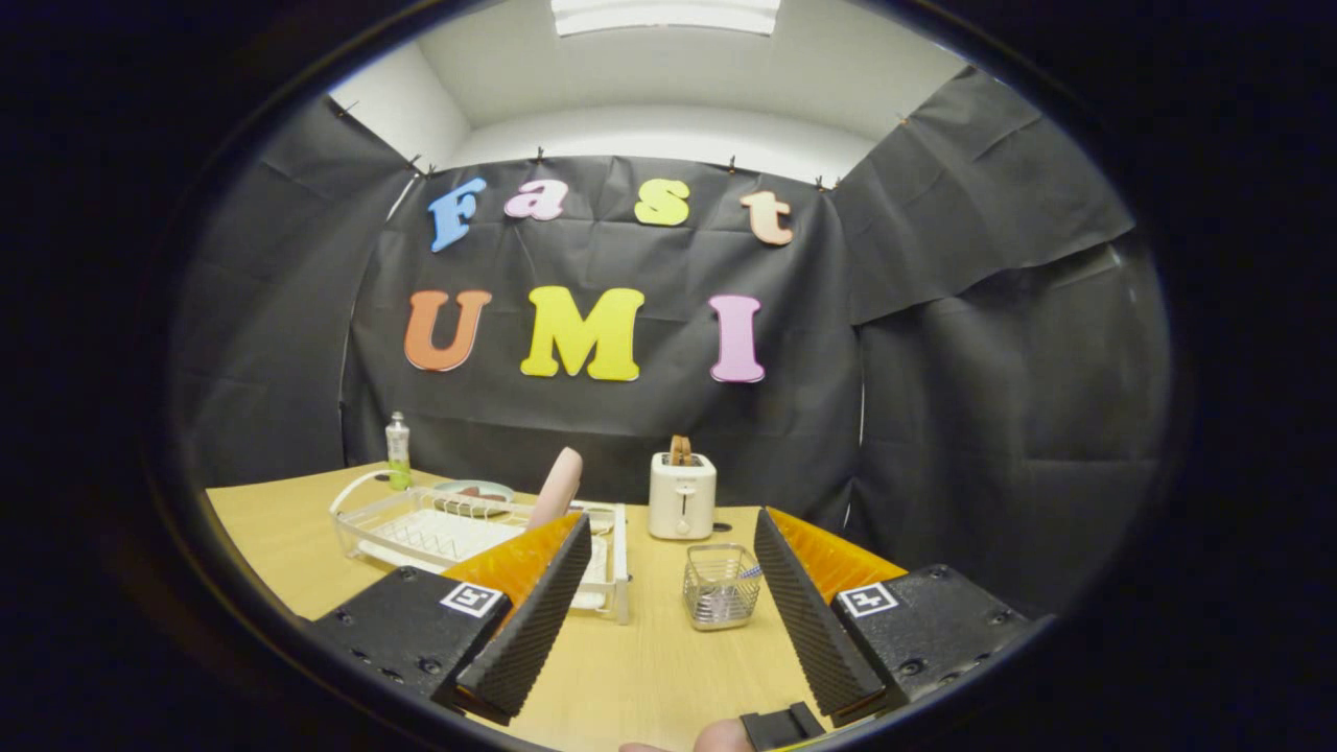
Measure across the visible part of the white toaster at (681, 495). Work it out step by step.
True size ≈ 11.3 cm
Edge pixels: (650, 494), (714, 497)
Apparent size = √((714 - 650)² + (497 - 494)²) = 64 px
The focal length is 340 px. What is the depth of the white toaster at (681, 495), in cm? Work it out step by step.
Distance = focal length · true size / apparent size = 340 · 11.3 / 64 = 60.0 cm
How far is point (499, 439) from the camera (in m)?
0.860
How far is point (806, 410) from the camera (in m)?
0.973
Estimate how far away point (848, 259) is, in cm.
102.5
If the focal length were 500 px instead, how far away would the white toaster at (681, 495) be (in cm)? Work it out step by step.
Distance = focal length · true size / apparent size = 500 · 11.3 / 64 = 88.3 cm
